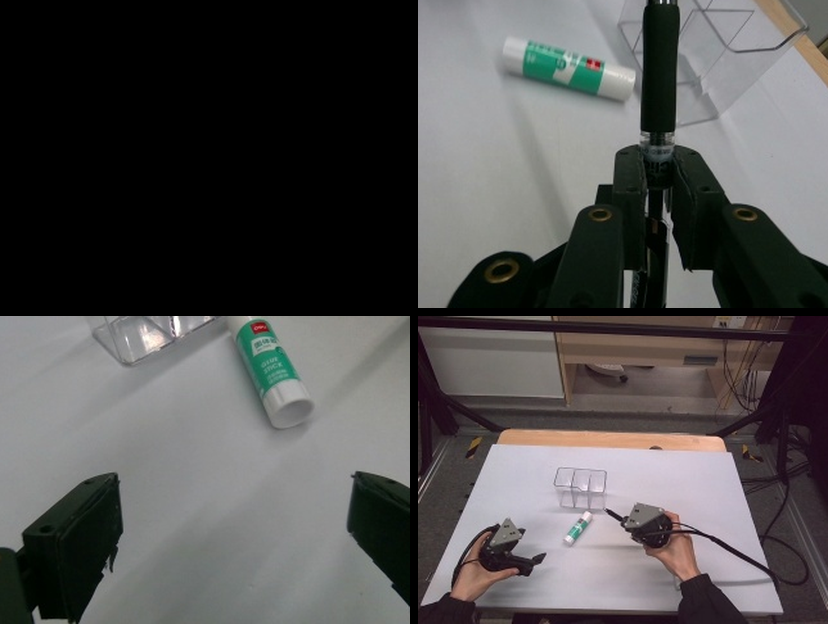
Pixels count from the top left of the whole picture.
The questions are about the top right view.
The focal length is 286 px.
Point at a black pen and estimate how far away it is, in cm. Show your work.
Pixel: (659, 66)
Edge pixels: (642, 150), (673, 151)
Span in the image = √((673 − 642)² + (151 − 150)²) = 31 px
Real span ≈ 1.1 cm
Distance = focal length × real span / span in the image = 286 × 1.1 / 31 = 10.1 cm
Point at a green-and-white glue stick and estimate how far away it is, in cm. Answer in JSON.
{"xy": [568, 68], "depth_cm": 20.5}
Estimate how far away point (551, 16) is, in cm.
25.8
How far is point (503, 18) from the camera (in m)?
0.238
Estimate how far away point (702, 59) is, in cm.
18.5
